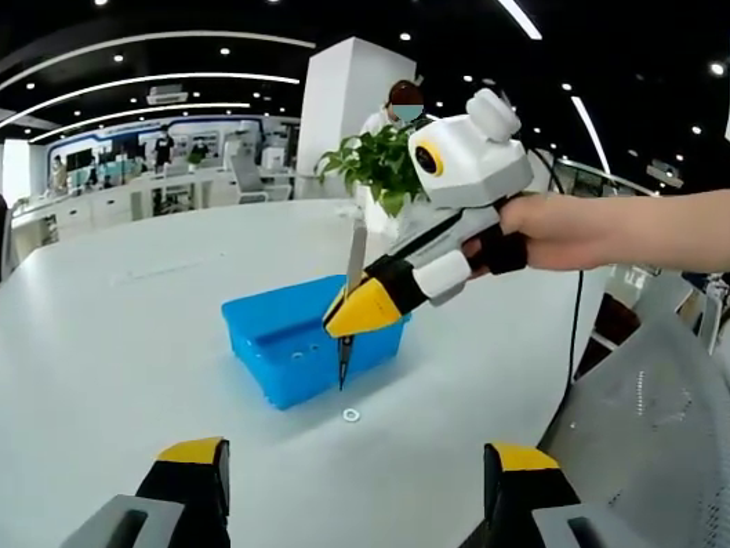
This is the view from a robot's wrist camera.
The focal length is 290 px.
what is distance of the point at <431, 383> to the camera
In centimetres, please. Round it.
28 cm
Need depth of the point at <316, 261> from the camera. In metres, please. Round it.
0.56 m
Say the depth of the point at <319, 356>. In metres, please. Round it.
0.23 m
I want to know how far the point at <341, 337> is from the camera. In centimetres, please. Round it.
20 cm
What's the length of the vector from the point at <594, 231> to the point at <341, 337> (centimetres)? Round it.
20 cm
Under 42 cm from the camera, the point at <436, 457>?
Yes
